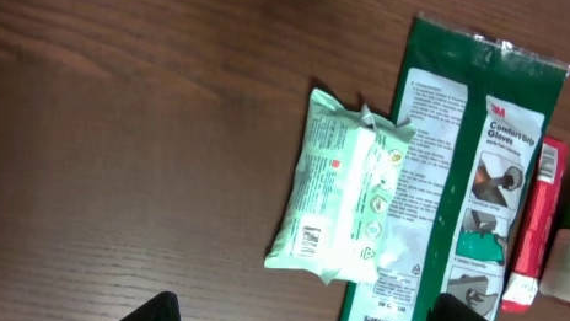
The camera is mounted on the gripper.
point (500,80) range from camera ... 32.3 cm.
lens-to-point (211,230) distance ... 29.0 cm.
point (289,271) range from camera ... 30.0 cm.
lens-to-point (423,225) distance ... 30.7 cm.
